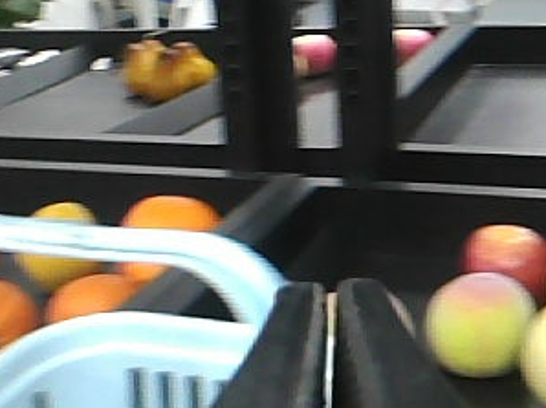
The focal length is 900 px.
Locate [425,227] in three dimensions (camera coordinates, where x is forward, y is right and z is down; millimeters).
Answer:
(868, 146, 23)

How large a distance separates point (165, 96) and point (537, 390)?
1.041 m

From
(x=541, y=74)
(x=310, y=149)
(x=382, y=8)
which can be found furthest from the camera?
(x=541, y=74)

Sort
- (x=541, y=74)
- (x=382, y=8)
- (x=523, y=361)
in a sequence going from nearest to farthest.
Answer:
(x=523, y=361)
(x=382, y=8)
(x=541, y=74)

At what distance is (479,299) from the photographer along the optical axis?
66.4 centimetres

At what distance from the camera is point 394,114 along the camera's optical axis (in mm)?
930

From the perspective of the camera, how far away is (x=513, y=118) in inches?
49.30

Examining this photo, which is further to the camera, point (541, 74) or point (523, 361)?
point (541, 74)

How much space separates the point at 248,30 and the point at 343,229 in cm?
22.6

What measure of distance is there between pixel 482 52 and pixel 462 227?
807 mm

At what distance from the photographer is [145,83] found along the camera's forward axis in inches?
60.40

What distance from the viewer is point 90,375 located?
0.475m

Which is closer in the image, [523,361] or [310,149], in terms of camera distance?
[523,361]

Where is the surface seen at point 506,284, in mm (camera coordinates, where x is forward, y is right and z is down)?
(680, 175, 61)

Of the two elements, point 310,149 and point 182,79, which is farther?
point 182,79

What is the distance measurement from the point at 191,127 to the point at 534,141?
526 mm

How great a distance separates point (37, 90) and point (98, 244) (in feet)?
4.825

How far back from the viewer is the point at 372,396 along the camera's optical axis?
0.089 meters

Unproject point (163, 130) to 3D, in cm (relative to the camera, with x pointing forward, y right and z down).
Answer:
(133.8, -16.1, -10.8)

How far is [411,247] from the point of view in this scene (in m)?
0.883

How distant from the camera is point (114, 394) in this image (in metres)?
0.479

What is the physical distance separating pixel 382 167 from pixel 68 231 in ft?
2.017

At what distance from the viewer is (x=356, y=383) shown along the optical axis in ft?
0.304
